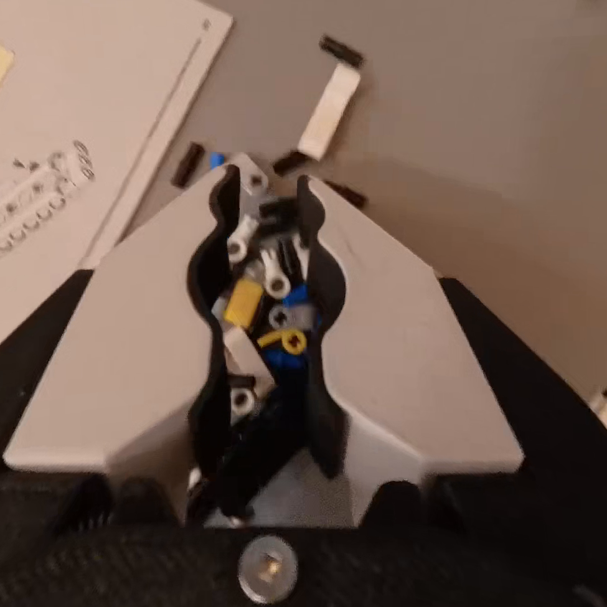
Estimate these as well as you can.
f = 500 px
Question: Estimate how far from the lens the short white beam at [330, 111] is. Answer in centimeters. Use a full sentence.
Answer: The camera sees the short white beam at [330, 111] at a depth of 16.5 centimeters.

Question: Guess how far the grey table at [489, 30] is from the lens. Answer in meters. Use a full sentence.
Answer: The distance between the lens and the grey table at [489, 30] is 0.180 meters.

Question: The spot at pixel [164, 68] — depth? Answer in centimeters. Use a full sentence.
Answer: From the viewpoint of this photo, the spot at pixel [164, 68] is 16.0 centimeters away.

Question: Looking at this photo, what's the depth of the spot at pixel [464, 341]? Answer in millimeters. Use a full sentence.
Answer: The camera sees the spot at pixel [464, 341] at a depth of 85 millimeters.

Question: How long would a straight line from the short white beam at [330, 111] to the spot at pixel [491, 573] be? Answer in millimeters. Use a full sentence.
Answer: The 3D distance between the short white beam at [330, 111] and the spot at pixel [491, 573] comes to 143 millimeters.

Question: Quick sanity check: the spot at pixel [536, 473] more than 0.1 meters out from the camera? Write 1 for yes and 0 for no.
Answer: 0

